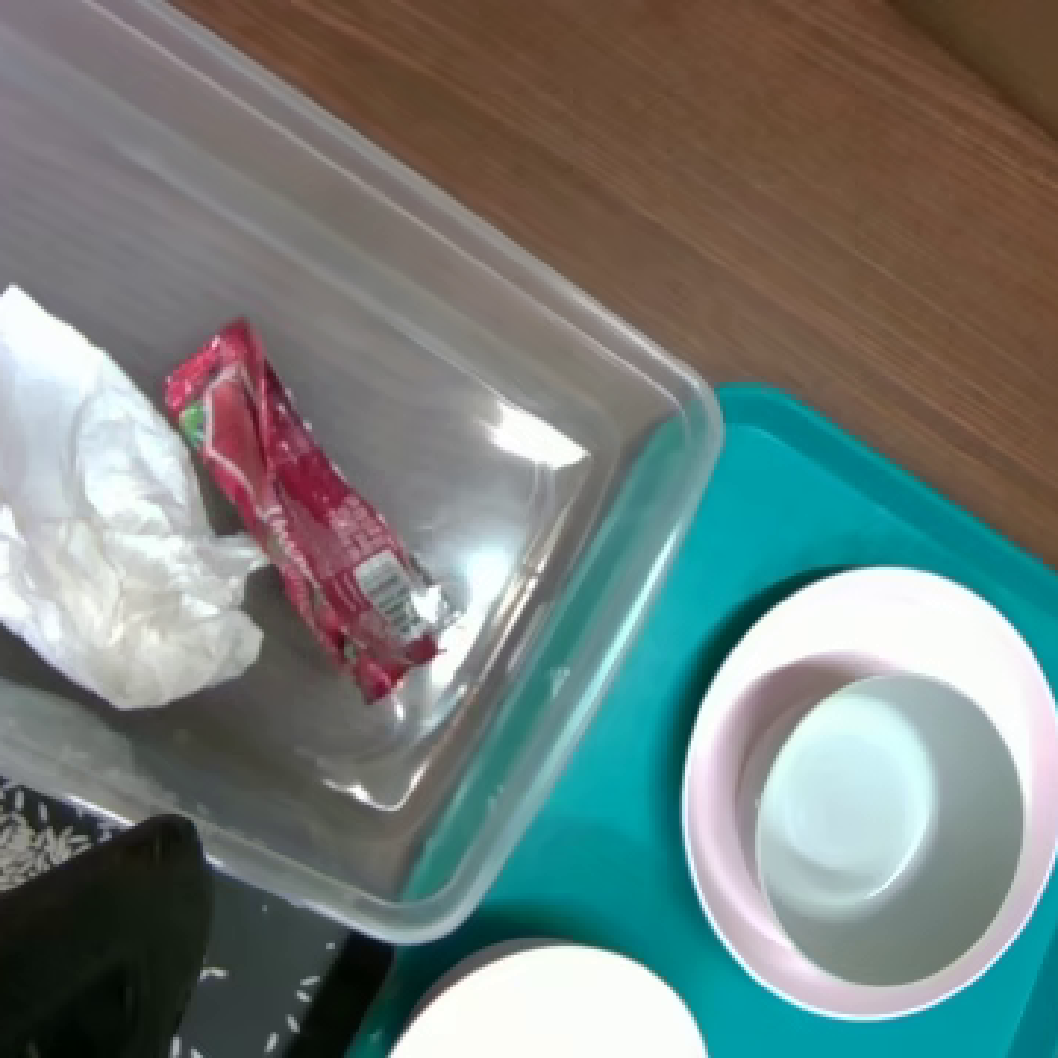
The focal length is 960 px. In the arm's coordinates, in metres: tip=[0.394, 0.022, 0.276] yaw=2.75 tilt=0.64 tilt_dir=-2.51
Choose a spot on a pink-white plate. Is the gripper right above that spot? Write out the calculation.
Pink-white plate: pixel (880, 621)
Spot straight below the gripper: (399, 679)
Offset right in the image ≈ 0.201 m
Offset up in the image ≈ 0.022 m
Image right, in the arm's axes = (cos(yaw), sin(yaw)) = (cos(2.75), sin(2.75)) = (-0.924, 0.382)
Image up, in the arm's axes = (-sin(yaw), cos(yaw)) = (-0.382, -0.924)
Move = offset right × image right + offset up × image up = 0.201 × (-0.924, 0.382) + 0.022 × (-0.382, -0.924) = (-0.194, 0.056) m
Goal = tip + move = (0.394, 0.022) + (-0.194, 0.056) = (0.200, 0.078) m
Distance to move = √((-0.194)² + 0.056²) = 0.202 m
Lined up (within 0.02 m)? 0.202 ≥ 0.02, so no
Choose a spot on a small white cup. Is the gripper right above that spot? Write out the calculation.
Small white cup: pixel (891, 821)
Spot straight below the gripper: (399, 679)
Offset right in the image ≈ 0.211 m
Offset up in the image ≈ -0.065 m
Image right, in the arm's axes = (cos(yaw), sin(yaw)) = (cos(2.75), sin(2.75)) = (-0.924, 0.382)
Image up, in the arm's axes = (-sin(yaw), cos(yaw)) = (-0.382, -0.924)
Move = offset right × image right + offset up × image up = 0.211 × (-0.924, 0.382) + (-0.065) × (-0.382, -0.924) = (-0.170, 0.141) m
Goal = tip + move = (0.394, 0.022) + (-0.170, 0.141) = (0.224, 0.163) m
Distance to move = √((-0.170)² + 0.141²) = 0.221 m
Lined up (within 0.02 m)? 0.221 ≥ 0.02, so no
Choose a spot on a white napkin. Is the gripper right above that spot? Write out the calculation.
White napkin: pixel (36, 512)
Spot straight below the gripper: (399, 679)
Offset right in the image ≈ -0.111 m
Offset up in the image ≈ 0.055 m
Image right, in the arm's axes = (cos(yaw), sin(yaw)) = (cos(2.75), sin(2.75)) = (-0.924, 0.382)
Image up, in the arm's axes = (-sin(yaw), cos(yaw)) = (-0.382, -0.924)
Move = offset right × image right + offset up × image up = -0.111 × (-0.924, 0.382) + 0.055 × (-0.382, -0.924) = (0.082, -0.093) m
Goal = tip + move = (0.394, 0.022) + (0.082, -0.093) = (0.476, -0.071) m
Distance to move = √(0.082² + (-0.093)²) = 0.124 m
Lined up (within 0.02 m)? 0.124 ≥ 0.02, so no
